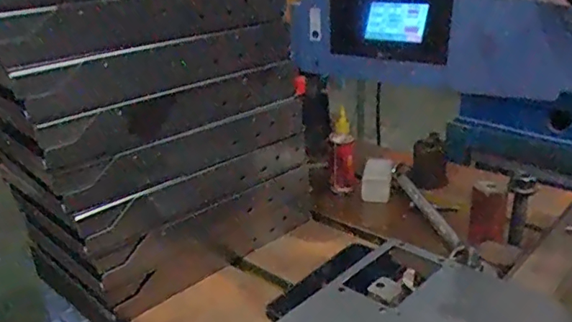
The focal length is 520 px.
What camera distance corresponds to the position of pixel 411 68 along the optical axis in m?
0.789

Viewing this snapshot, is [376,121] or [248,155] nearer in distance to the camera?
[248,155]

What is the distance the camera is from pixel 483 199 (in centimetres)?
59.6

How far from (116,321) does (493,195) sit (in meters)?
0.435

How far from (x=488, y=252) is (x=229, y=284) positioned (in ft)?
0.936

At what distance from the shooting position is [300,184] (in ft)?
2.299

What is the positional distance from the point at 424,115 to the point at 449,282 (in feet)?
1.564

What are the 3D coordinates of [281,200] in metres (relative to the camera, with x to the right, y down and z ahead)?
(-0.006, 0.051, 0.674)

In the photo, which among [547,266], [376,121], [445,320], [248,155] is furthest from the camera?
[376,121]

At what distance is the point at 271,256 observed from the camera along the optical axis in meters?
0.651

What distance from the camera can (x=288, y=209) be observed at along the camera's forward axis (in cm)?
69.4

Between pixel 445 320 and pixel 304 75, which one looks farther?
pixel 304 75

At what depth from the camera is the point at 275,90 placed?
24.23 inches

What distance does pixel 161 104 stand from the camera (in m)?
0.494

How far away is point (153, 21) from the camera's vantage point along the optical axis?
18.57 inches

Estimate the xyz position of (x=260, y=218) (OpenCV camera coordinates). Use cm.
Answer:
(-3.3, 7.2, 65.0)

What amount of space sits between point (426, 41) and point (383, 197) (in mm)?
241

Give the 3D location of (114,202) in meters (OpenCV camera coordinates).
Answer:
(-0.165, 0.040, 0.497)

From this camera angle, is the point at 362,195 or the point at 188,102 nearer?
the point at 188,102

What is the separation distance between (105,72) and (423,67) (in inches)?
19.27

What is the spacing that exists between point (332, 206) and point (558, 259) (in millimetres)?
374

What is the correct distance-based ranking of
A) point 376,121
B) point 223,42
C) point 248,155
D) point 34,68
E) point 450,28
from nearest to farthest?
1. point 34,68
2. point 223,42
3. point 248,155
4. point 450,28
5. point 376,121

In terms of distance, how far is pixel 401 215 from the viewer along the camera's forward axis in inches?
29.85
